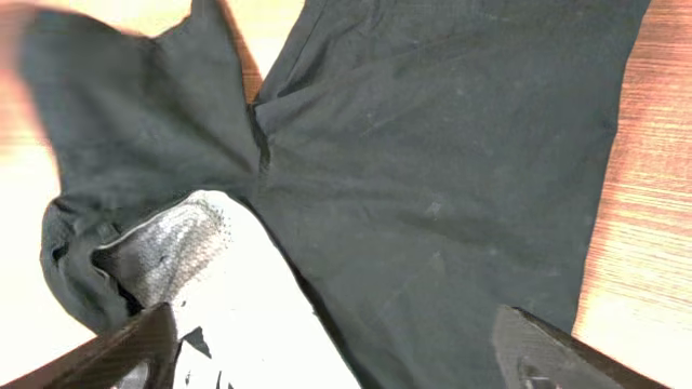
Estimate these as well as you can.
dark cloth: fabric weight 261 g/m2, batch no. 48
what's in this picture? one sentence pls A dark piece of fabric, with a white part at the lower left, lies on a light wood-grain surface.
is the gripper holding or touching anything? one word Unclear
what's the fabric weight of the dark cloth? 261 g/m2
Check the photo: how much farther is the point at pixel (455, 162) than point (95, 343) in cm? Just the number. 20.0
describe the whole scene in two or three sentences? A large piece of dark grey or black cloth is spread over a wood-grain surface, fairly flat on the right and bunched up on the left. A white piece of material with some dark marks shows at the lower left. Two dark gripper fingers reach in from the bottom edge, and there's a blurry patch at the upper left.
